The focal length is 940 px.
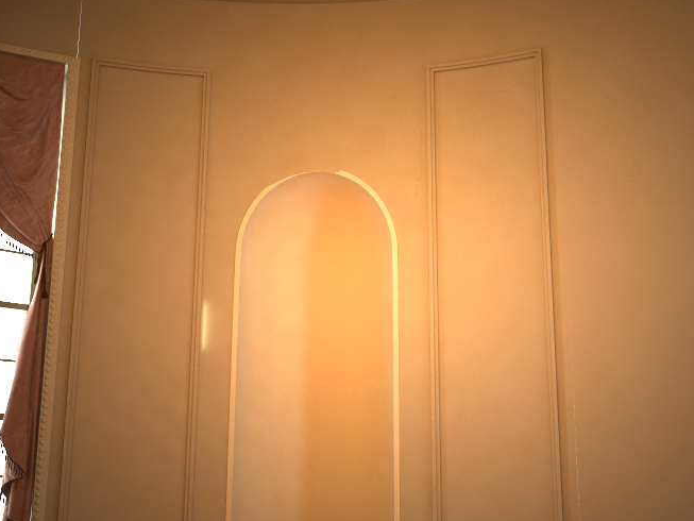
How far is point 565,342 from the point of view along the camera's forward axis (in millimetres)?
5047

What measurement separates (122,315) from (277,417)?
3.67 ft

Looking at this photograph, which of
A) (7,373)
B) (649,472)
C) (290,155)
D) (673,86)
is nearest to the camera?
(649,472)

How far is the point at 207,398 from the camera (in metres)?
5.38

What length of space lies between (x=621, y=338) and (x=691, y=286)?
452mm

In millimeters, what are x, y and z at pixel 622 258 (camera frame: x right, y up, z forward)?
(1470, 8, 4975)

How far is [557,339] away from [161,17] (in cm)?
309

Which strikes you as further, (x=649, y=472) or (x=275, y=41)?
(x=275, y=41)

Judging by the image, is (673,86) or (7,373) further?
(7,373)

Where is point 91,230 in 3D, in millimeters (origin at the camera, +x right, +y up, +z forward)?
(-1457, 173, 5462)

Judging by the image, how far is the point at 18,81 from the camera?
5.51m

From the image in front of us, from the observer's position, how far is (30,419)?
5.09 m

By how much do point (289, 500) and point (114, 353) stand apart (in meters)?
1.36

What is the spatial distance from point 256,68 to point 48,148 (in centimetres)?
133

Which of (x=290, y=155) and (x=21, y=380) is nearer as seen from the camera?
(x=21, y=380)

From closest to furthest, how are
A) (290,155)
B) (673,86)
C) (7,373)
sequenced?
(673,86) < (7,373) < (290,155)

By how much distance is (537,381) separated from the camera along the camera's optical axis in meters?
5.08

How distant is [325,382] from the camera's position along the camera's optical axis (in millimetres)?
5856

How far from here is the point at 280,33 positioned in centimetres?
593

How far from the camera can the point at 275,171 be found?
18.8 ft

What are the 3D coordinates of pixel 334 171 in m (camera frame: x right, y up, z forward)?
(-0.08, 0.54, 5.70)

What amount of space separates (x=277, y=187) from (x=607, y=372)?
7.30ft

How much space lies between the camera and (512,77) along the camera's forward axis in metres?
5.53
